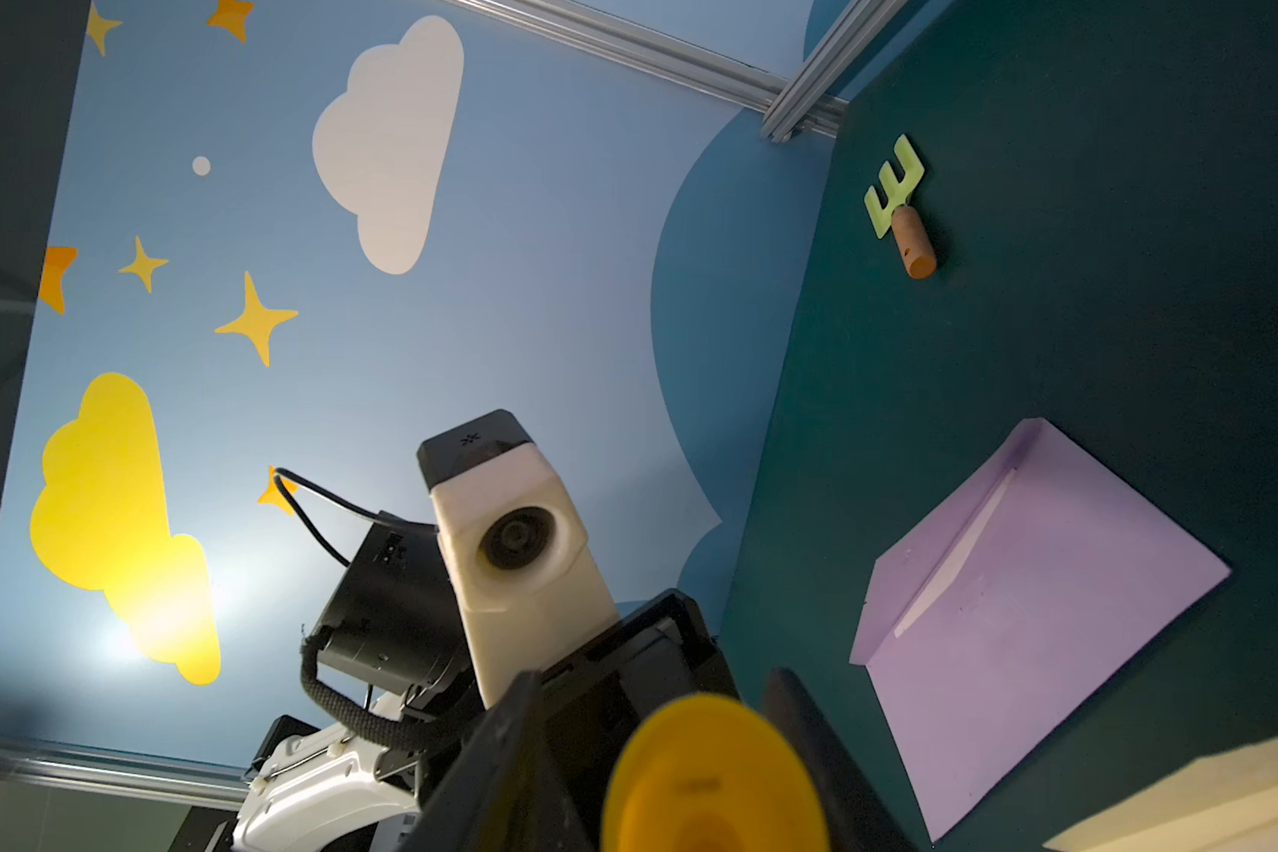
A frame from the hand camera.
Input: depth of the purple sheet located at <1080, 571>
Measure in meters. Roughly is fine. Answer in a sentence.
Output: The distance from the camera to the purple sheet located at <1080, 571> is 0.26 meters.
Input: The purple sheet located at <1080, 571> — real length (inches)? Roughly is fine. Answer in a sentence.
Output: Lengthwise, the purple sheet located at <1080, 571> comes in at around 8 inches.
